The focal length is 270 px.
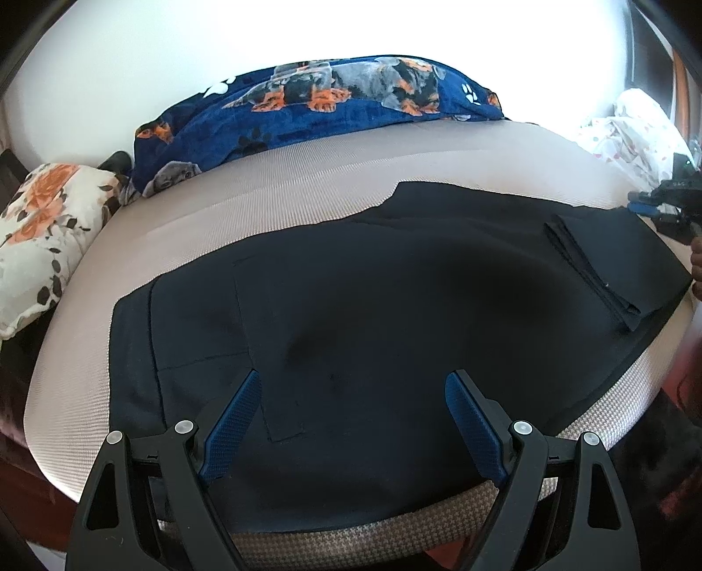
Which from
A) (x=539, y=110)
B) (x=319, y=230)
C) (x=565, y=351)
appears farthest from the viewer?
(x=539, y=110)

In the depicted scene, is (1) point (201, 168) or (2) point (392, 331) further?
(1) point (201, 168)

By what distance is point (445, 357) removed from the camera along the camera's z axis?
136 millimetres

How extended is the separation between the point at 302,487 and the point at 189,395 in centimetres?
7.9

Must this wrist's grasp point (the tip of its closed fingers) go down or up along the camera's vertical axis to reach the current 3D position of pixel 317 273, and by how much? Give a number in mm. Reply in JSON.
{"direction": "up", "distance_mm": 50}

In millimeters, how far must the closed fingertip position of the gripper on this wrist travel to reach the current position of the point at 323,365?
16

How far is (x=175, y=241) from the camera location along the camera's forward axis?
0.273 metres

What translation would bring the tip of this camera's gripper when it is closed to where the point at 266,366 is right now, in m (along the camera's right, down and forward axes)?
(-0.046, 0.002, 0.008)

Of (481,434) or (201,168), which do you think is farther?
(201,168)

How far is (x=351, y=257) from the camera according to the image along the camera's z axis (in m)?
0.176

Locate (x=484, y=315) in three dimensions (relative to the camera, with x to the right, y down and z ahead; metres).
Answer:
(0.079, 0.010, 0.148)

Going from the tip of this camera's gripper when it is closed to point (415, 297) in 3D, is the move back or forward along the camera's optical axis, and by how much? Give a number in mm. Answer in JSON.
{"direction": "forward", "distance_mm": 28}

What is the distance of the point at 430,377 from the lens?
0.131m

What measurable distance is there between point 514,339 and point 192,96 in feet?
2.327

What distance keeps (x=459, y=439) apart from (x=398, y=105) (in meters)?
0.542

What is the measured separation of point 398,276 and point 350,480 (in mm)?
120

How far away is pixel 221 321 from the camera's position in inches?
5.90

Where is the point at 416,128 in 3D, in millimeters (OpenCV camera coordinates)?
(127, -331, 446)

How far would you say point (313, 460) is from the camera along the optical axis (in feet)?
0.367

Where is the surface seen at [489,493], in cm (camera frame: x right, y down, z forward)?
(7.0, 9.9, 9.8)

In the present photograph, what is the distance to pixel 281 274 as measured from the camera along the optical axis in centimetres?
16.8

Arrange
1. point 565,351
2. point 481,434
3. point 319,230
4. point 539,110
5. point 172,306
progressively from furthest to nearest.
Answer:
point 539,110 > point 319,230 > point 172,306 > point 565,351 > point 481,434

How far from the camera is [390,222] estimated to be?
20.1 centimetres

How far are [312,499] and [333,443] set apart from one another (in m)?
0.031

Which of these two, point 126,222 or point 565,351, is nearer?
point 565,351

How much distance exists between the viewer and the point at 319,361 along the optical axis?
0.139m
